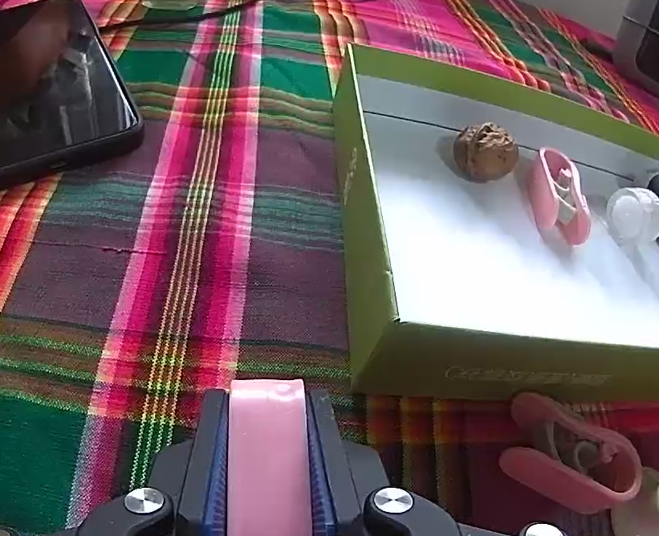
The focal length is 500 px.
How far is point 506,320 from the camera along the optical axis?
165 mm

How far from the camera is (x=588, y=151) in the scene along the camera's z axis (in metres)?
0.242

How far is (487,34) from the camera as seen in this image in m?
0.360

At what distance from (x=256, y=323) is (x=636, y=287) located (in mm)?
172

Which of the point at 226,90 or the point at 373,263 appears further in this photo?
the point at 226,90

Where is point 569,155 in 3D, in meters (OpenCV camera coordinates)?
(0.133, -0.061, 0.245)

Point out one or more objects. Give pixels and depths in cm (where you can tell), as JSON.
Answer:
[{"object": "green box", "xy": [366, 232]}, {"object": "pink oblong case", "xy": [270, 477], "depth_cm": 9.5}, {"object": "pink clip", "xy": [565, 484], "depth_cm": 11.9}, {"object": "black phone", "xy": [45, 87], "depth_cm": 18.3}]

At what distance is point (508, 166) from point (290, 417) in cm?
14.9

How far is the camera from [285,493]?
0.093m

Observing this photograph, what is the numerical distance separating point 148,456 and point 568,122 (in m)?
0.241

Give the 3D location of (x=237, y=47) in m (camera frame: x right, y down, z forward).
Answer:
(-0.048, -0.122, 0.252)

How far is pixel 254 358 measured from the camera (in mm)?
137

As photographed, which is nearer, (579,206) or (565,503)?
(565,503)

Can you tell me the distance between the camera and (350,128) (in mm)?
175

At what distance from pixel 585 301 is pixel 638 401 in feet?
0.152

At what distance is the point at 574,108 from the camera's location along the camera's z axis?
0.732 feet

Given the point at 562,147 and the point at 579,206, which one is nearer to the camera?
the point at 579,206

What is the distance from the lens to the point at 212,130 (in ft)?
0.656
